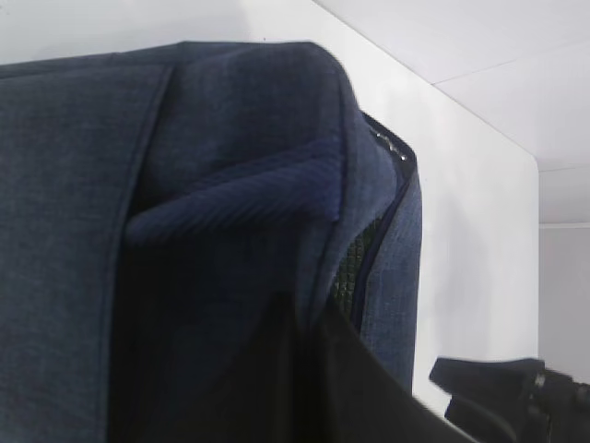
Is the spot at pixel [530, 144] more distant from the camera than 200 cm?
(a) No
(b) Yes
a
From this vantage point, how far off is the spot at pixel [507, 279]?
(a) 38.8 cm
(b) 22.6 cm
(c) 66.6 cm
c
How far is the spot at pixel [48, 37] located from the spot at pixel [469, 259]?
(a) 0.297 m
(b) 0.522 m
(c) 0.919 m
b
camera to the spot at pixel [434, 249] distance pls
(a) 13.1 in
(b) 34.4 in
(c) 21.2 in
c
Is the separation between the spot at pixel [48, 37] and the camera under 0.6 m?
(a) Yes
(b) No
a
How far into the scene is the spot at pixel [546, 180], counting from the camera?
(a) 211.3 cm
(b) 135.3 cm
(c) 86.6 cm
c
